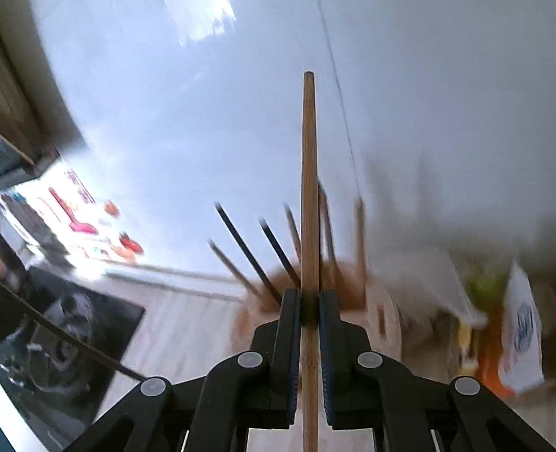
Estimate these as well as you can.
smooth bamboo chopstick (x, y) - (309, 197)
